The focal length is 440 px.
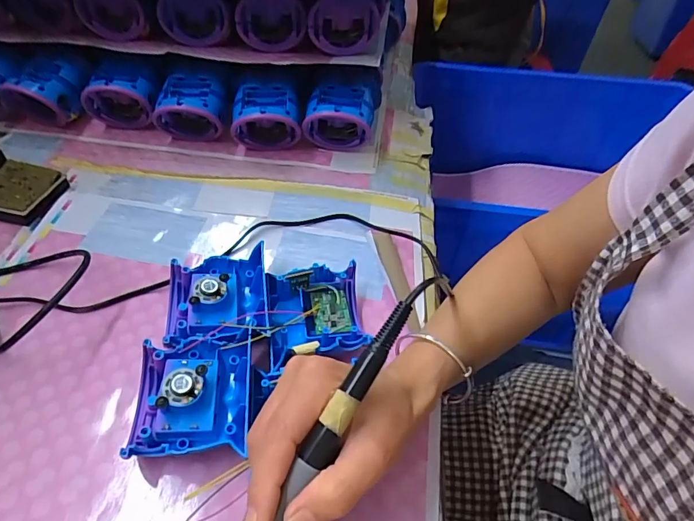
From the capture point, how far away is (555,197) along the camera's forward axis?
1128 millimetres

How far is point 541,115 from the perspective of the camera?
1062mm

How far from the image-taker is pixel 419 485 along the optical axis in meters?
0.298

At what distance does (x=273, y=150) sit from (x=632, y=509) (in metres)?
0.477

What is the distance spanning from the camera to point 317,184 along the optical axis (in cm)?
50.1

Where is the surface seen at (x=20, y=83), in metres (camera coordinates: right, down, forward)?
(-0.376, -0.203, 0.493)

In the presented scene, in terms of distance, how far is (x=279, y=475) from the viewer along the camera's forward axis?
20.8 cm

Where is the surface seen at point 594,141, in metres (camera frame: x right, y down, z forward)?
(0.599, -0.288, 1.091)

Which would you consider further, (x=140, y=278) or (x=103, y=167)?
(x=103, y=167)

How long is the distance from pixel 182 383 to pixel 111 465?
7.8cm

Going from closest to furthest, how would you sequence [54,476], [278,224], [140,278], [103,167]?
[54,476]
[140,278]
[278,224]
[103,167]

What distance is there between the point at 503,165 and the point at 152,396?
1.033 m

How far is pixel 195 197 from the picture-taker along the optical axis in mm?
478

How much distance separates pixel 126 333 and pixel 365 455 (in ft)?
0.807

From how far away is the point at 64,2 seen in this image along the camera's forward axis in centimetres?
50.2

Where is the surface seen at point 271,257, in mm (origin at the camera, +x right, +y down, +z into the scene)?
(-74, -3, 427)

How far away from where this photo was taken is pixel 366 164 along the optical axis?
1.786 feet

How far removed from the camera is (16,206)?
1.419 feet

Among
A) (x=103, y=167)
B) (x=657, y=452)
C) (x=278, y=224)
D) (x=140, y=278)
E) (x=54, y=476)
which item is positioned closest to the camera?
(x=657, y=452)

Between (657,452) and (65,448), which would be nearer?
(657,452)

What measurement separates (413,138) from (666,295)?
41.0 cm

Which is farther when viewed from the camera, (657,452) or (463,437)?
(463,437)

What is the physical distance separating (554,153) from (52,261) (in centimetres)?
108.7
